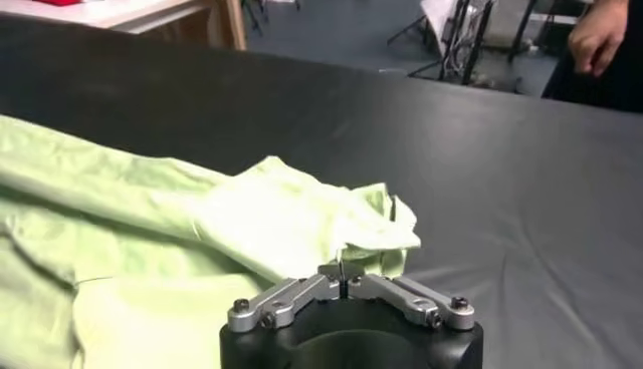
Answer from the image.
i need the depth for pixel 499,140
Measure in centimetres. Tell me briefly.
The picture puts pixel 499,140 at a depth of 41.0 cm.
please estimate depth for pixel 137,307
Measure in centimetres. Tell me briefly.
The range from the camera to pixel 137,307 is 23.9 cm.
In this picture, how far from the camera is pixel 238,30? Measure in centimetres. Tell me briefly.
In camera coordinates, pixel 238,30 has a depth of 110.3 cm.
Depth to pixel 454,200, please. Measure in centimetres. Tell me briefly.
From the lens, pixel 454,200 is about 32.9 cm away.
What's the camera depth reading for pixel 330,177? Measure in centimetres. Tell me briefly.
Looking through the camera, pixel 330,177 is about 35.0 cm away.
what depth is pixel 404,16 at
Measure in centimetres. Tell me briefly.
The camera is separated from pixel 404,16 by 387.0 cm.
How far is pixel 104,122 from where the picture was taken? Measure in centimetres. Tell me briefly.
The distance between the lens and pixel 104,122 is 42.3 cm.
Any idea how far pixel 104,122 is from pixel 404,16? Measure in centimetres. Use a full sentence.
The real-world distance between pixel 104,122 and pixel 404,16 is approximately 415.1 cm.
